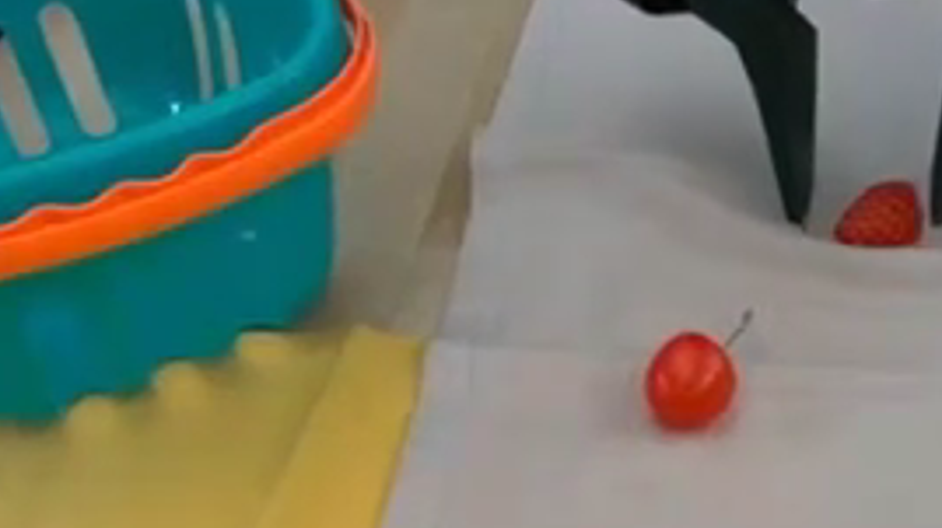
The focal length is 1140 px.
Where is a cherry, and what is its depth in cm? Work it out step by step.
Position in the image: (695, 379)
Endpoints: (681, 431), (700, 332)
Size in the image = sqrt((700 - 681)^2 + (431 - 332)^2) = 101 px
Real size ≈ 2.7 cm
Distance from the camera = focal length * real size / size in the image = 1140 * 2.7 / 101 = 30.5 cm
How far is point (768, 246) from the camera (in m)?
0.369
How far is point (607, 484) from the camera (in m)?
0.296
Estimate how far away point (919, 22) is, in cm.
47.9
